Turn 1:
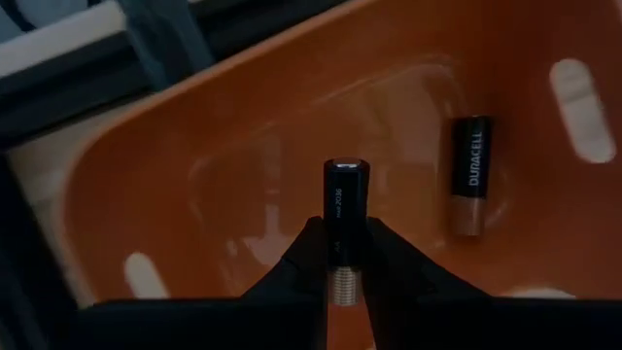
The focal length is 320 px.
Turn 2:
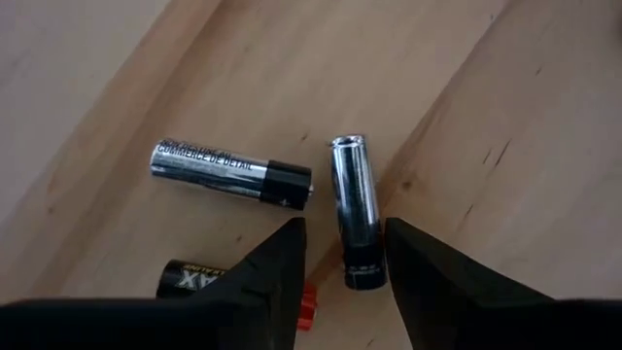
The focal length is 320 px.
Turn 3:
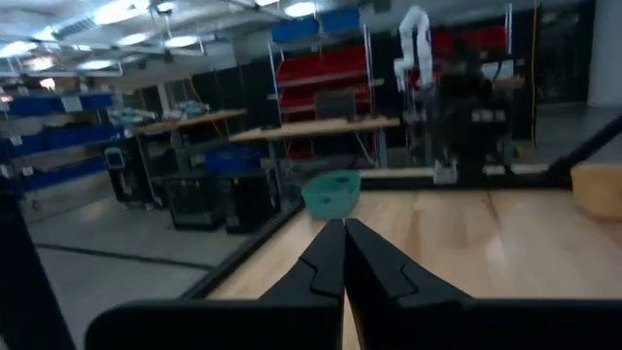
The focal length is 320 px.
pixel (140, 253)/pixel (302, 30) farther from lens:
pixel (302, 30)
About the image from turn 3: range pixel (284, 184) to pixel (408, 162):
58 in
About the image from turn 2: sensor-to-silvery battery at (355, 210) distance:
4 in
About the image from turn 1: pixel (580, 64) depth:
3 in
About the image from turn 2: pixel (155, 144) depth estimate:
4 in
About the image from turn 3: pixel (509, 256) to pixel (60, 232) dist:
171 in
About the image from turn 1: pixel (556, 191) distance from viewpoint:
4 in
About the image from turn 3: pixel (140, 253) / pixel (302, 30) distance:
114 in
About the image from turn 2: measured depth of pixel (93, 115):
4 in
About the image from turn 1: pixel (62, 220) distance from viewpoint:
3 in
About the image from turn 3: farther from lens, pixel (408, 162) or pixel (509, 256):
pixel (408, 162)
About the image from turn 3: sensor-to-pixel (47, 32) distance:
170 in
